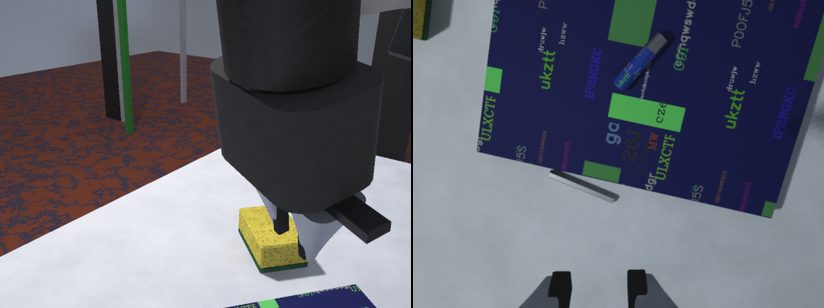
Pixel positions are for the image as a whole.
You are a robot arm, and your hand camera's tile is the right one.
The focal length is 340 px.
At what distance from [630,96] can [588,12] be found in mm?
63

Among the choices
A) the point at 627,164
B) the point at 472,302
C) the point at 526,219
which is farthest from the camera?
the point at 472,302

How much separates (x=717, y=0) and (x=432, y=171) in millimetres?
257

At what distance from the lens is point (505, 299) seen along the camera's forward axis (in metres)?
0.301

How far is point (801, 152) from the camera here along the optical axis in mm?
252

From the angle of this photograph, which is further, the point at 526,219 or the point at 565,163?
the point at 526,219

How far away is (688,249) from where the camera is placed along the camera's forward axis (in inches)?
10.84

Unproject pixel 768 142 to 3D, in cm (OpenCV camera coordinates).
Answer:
(10.4, -0.8, 23.7)

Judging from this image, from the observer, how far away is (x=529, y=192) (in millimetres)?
280

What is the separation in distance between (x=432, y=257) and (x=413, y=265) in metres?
0.021

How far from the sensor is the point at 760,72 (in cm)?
22.9

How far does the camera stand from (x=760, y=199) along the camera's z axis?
0.245 metres

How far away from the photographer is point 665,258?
27.9 cm

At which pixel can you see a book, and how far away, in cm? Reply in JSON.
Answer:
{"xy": [677, 109], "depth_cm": 23.9}

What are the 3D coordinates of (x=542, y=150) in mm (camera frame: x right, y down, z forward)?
(-57, -3, 255)

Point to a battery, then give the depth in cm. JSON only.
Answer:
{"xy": [640, 61], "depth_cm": 22.5}

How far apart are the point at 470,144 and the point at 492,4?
0.110 meters

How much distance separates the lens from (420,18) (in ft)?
0.821

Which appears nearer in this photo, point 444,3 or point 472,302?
point 444,3
